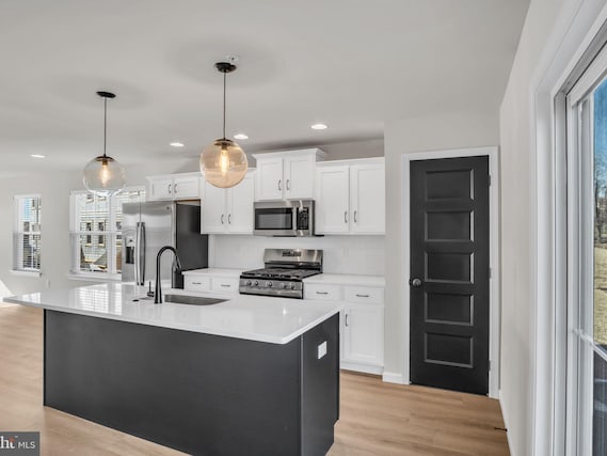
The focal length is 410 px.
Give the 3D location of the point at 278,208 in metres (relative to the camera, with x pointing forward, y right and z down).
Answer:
(4.60, -0.27, -0.21)

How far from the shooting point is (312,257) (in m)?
4.88

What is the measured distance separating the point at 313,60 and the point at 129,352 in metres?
2.21

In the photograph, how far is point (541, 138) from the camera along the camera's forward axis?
1.73 meters

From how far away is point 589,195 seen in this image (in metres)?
1.44

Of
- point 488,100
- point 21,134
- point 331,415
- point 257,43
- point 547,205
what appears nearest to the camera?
point 547,205

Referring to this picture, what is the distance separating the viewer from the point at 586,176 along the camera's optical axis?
1.48 m

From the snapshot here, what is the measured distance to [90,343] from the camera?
2.95m

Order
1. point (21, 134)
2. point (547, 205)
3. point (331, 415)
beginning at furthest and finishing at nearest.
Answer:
point (21, 134) → point (331, 415) → point (547, 205)

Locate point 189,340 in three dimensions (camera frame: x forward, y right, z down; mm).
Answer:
(2530, -697, 684)

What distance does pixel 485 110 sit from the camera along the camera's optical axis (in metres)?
3.40

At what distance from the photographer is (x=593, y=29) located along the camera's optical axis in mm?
1150

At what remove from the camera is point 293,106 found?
134 inches

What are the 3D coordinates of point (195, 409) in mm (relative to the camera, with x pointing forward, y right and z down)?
(2522, -655, 1104)

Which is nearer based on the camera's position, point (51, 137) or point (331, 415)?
point (331, 415)

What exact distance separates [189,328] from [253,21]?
160 cm

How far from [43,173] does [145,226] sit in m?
3.41

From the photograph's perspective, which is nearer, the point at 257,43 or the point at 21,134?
the point at 257,43

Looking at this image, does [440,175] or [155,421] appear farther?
[440,175]

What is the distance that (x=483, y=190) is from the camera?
137 inches

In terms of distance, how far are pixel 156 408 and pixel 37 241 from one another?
637 cm

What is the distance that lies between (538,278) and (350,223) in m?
2.65

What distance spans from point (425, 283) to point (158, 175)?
12.8 ft
